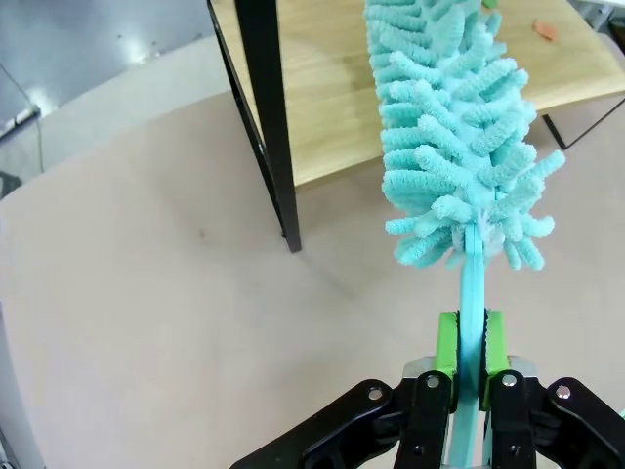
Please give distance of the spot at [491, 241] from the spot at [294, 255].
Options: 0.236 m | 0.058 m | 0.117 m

0.236 m

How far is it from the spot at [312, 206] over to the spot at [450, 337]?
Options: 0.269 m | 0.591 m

0.269 m

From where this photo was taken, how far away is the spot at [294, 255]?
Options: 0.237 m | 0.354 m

0.354 m

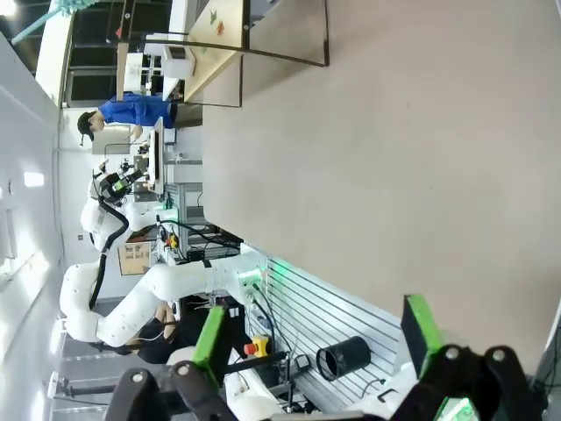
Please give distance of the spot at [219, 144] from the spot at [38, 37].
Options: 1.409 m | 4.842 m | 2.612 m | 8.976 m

4.842 m

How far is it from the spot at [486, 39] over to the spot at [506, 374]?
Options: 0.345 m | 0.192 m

0.345 m

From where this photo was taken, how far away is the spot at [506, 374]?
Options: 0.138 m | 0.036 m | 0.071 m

0.071 m

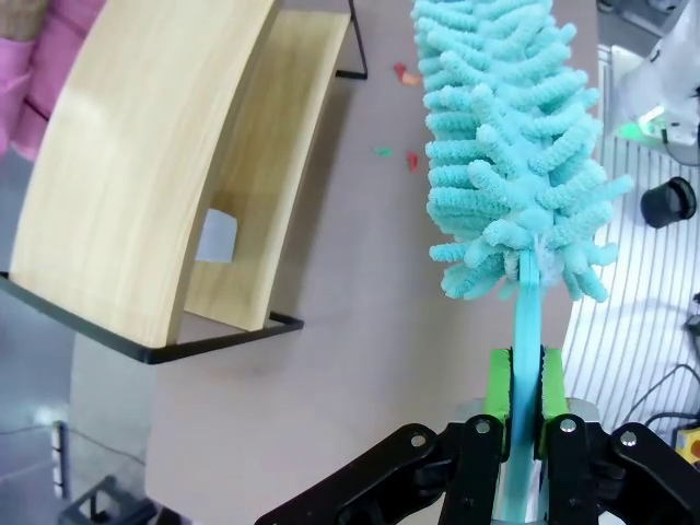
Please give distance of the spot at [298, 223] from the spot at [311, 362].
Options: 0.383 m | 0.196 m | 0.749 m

0.196 m

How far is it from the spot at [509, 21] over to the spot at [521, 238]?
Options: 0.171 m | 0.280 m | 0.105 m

0.105 m

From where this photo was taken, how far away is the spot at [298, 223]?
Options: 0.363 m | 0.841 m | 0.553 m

0.553 m

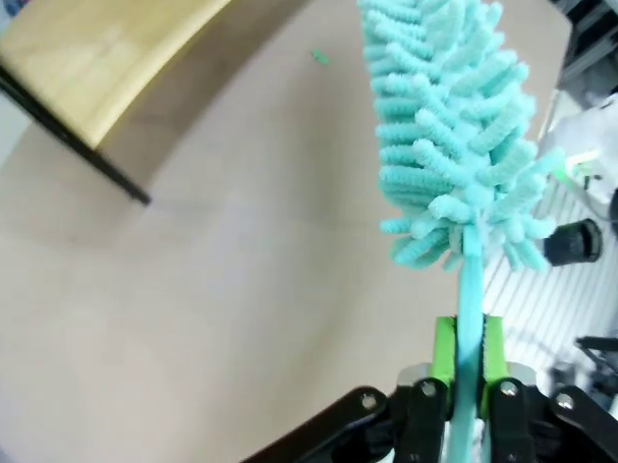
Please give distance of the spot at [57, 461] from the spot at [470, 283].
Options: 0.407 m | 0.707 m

0.407 m

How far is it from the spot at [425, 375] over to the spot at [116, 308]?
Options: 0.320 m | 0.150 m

0.320 m

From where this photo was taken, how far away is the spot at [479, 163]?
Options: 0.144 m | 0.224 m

0.144 m

